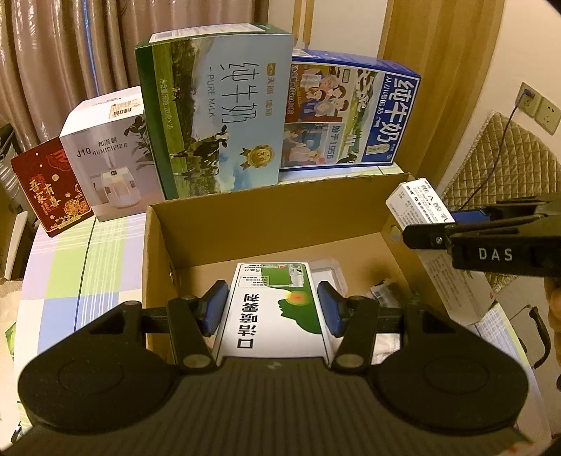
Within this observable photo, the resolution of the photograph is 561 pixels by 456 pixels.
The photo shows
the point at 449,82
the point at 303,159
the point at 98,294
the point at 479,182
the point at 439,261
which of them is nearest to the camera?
the point at 439,261

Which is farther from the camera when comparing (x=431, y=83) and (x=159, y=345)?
(x=431, y=83)

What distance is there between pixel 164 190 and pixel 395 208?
341 millimetres

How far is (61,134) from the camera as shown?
252mm

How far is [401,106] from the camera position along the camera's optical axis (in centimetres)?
43.1

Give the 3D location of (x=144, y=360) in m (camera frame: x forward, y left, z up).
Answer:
(0.055, 0.033, -0.036)

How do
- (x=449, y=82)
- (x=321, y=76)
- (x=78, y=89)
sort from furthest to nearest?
1. (x=78, y=89)
2. (x=449, y=82)
3. (x=321, y=76)

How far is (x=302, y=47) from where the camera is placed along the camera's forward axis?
0.72 meters

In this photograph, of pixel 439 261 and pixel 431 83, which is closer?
pixel 439 261

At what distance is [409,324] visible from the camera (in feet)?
0.24

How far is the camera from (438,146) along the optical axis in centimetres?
72.2

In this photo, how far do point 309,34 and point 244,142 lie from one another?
1.866 ft

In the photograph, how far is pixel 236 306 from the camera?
11.3 centimetres

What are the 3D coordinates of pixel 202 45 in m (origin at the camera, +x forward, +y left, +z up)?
(0.246, 0.083, 0.207)

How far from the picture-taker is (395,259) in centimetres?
37.8

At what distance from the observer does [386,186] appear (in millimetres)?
323

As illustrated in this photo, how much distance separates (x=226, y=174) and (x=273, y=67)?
18.4 cm

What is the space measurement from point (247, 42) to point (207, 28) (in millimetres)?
78

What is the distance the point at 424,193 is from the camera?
184 mm

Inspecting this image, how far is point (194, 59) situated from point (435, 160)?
33.11 inches

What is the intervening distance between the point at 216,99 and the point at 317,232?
8.90 inches

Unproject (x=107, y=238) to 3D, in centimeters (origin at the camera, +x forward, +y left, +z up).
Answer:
(36.4, 27.2, -2.5)

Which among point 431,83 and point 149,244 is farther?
point 431,83
